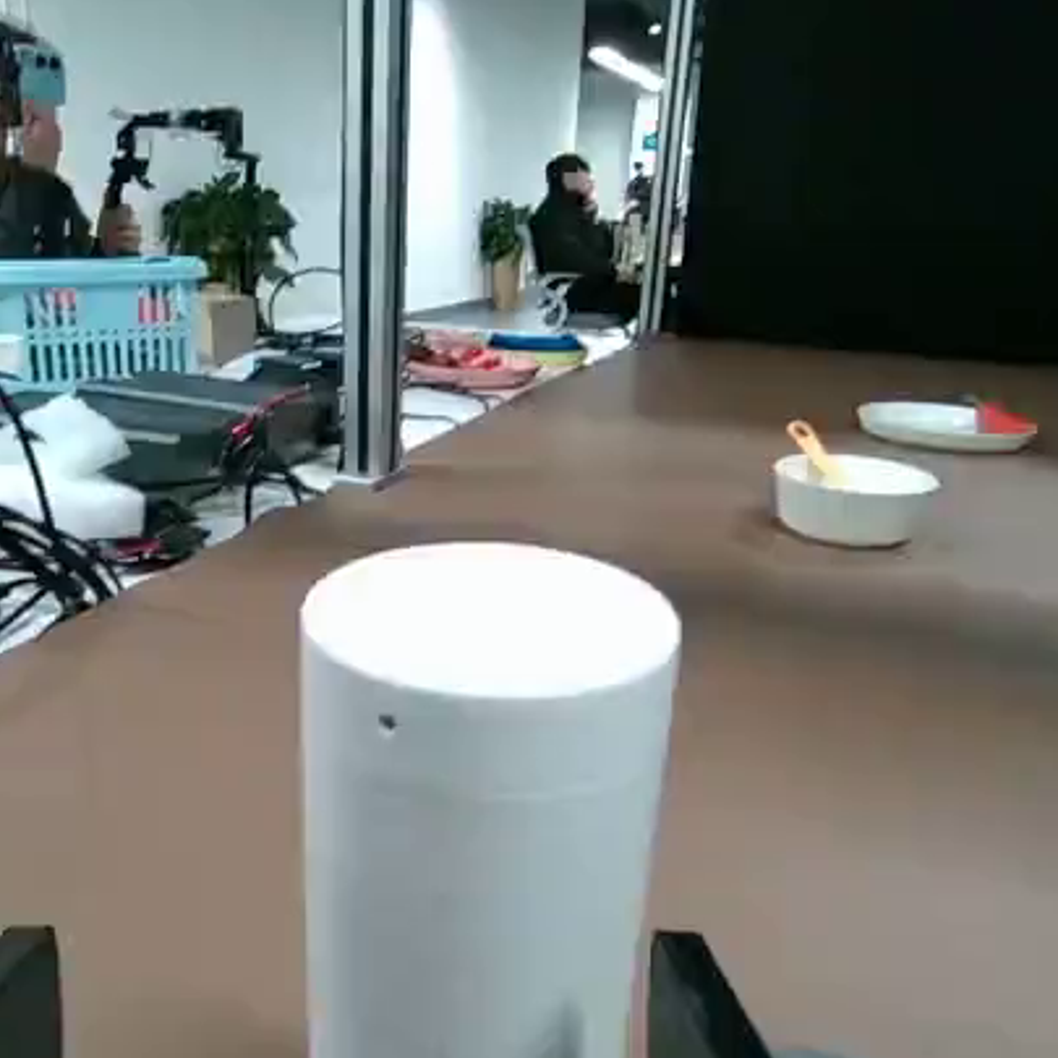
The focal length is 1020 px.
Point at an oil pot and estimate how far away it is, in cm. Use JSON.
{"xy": [487, 860], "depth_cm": 14.5}
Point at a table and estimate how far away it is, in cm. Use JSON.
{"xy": [176, 732], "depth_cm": 48.0}
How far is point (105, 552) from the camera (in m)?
0.698
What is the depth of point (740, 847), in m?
0.401
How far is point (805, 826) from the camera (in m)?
0.416
